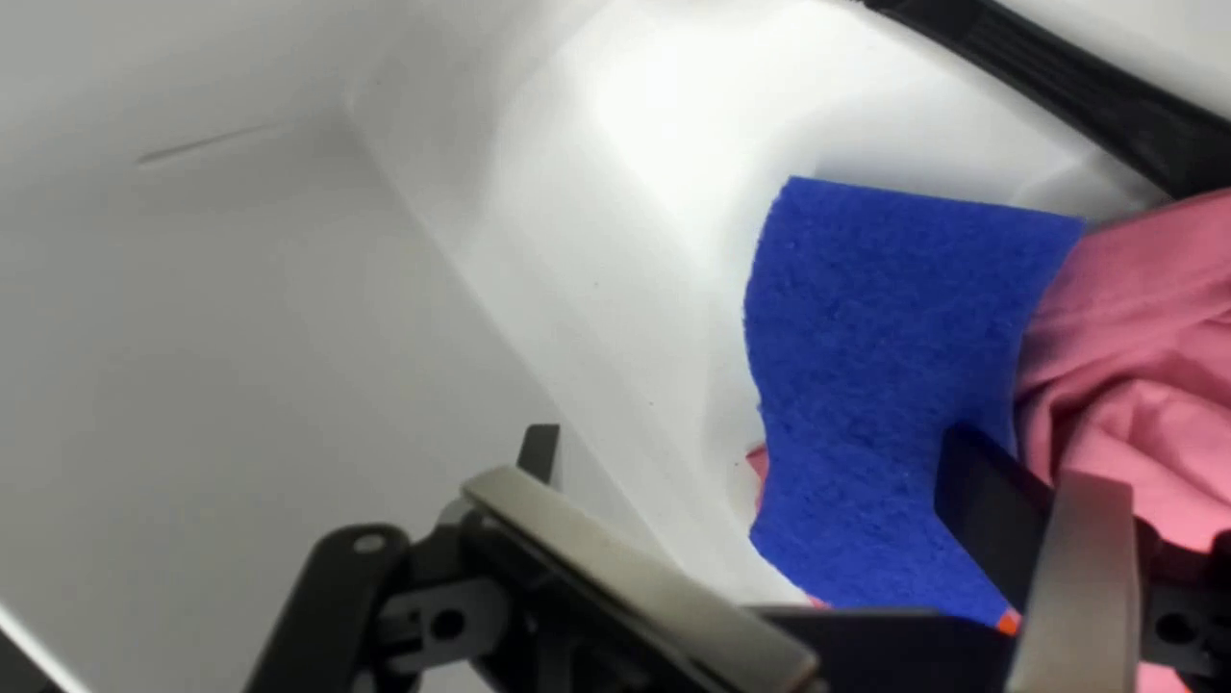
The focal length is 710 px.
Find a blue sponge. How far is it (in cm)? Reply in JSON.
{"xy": [899, 280], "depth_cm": 16.2}
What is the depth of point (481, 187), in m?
0.235
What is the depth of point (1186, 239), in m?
0.146
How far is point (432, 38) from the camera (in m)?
0.215
